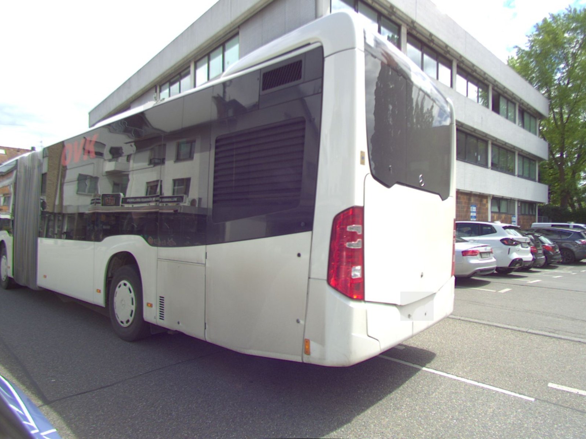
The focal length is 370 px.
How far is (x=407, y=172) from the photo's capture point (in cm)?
228

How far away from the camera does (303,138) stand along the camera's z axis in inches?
118

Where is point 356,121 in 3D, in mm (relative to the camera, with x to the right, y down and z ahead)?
(464, -690, 2622)

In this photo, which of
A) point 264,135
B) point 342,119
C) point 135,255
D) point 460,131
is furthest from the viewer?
point 135,255

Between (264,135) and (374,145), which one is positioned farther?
(264,135)

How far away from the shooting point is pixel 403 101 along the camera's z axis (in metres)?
2.28

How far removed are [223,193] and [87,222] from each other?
2.18 m

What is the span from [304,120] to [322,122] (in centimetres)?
18

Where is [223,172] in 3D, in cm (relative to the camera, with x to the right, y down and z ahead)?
(-113, -75, 601)

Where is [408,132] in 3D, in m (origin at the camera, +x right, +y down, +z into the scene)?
(0.73, -0.53, 2.27)

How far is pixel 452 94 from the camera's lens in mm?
2147

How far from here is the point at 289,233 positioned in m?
2.81

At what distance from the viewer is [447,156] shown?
2.16 metres

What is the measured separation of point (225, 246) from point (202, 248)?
0.35 meters

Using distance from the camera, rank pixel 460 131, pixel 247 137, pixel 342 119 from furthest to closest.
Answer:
pixel 247 137 → pixel 342 119 → pixel 460 131

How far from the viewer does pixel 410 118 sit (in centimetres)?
226

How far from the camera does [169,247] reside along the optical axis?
156 inches

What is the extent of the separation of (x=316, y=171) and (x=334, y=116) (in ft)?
1.39

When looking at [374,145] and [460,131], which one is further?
[374,145]

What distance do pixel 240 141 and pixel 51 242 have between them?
12.2ft

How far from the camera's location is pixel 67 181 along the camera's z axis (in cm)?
636

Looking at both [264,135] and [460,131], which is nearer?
[460,131]

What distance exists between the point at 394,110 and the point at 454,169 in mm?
638
